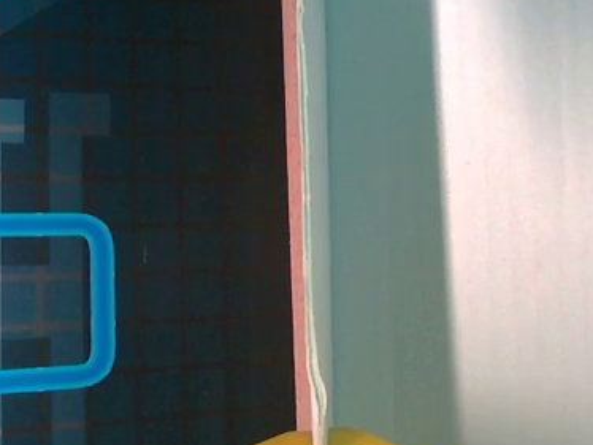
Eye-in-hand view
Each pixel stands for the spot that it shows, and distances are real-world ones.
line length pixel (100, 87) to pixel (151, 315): 0.18 meters
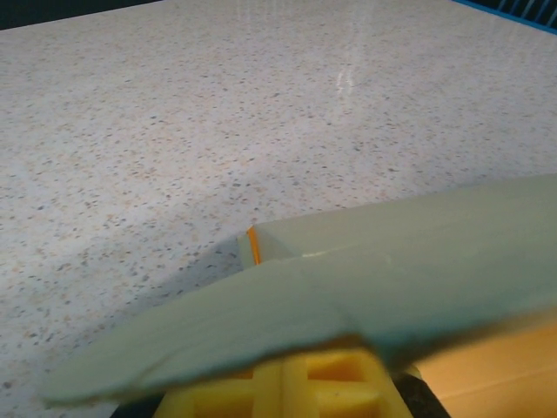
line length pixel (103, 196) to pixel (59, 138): 0.08 meters
